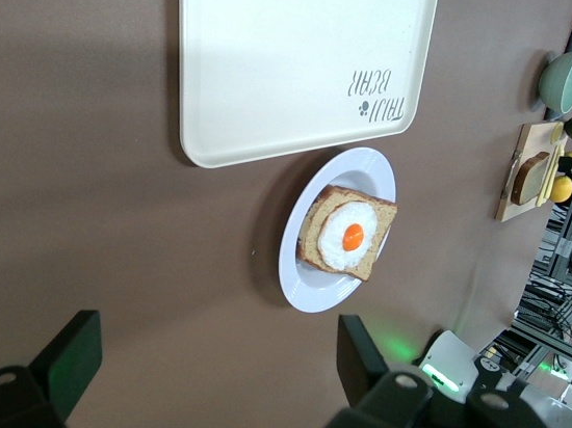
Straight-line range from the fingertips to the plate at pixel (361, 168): 37.3 cm.
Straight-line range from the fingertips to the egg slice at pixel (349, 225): 35.7 cm.
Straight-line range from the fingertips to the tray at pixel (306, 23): 33.6 cm.
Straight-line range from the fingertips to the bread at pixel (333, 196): 33.9 cm.
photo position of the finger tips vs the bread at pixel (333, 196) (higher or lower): Lower.
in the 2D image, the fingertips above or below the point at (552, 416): Above.
